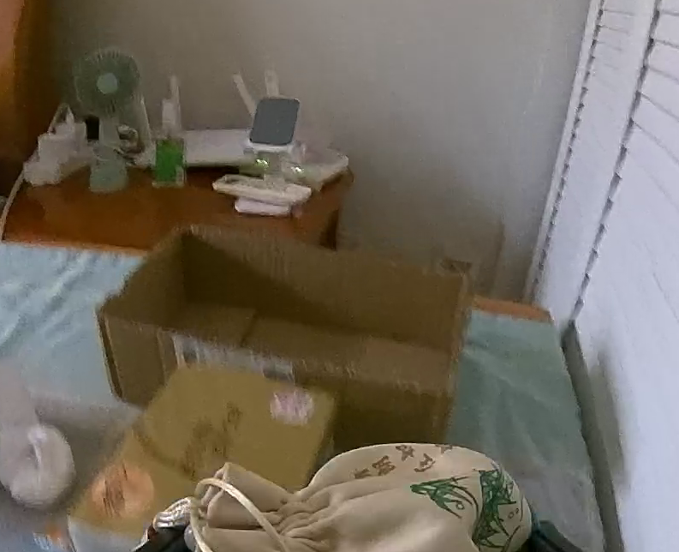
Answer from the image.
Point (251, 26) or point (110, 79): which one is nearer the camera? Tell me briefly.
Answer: Point (110, 79) is nearer the lens.
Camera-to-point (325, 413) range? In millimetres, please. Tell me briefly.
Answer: Close to 333 mm.
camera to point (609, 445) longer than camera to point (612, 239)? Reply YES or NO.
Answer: NO
